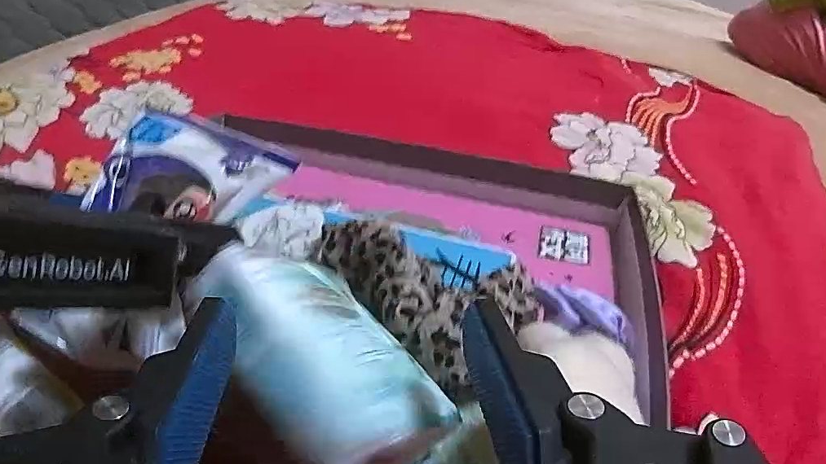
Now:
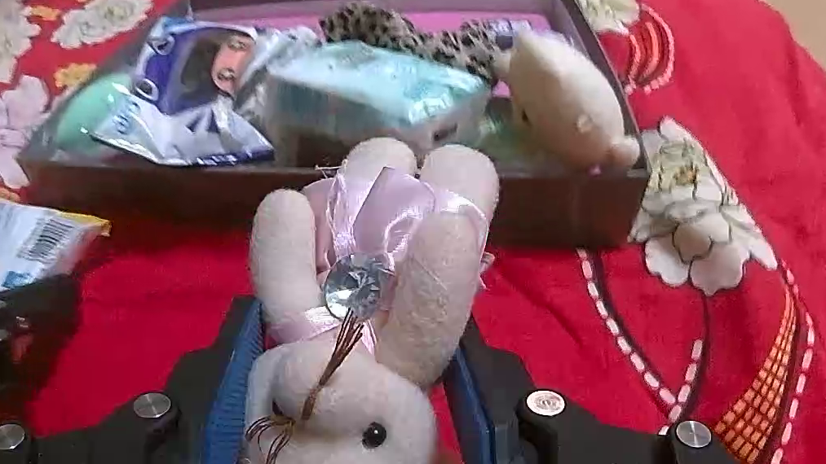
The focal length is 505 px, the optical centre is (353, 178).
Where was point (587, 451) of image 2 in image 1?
on the gripper
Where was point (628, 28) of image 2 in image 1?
[698, 257]
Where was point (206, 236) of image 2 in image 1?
hidden
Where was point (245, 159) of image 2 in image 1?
hidden
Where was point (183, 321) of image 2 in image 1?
out of view
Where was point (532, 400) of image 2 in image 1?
on the gripper
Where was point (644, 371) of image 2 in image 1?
out of view
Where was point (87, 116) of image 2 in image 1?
hidden
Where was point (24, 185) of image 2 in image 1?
out of view
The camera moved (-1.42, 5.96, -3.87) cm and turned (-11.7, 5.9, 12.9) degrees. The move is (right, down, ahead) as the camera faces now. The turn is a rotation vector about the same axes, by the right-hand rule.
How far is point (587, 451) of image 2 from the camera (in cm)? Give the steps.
Same point in image 1: it moves with the camera, so can't triangulate
Depth ≈ 6.3 cm
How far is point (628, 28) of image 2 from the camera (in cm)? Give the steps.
Same point in image 1: (698, 257)
Lens distortion: too large to triangulate
Depth ≈ 32.0 cm
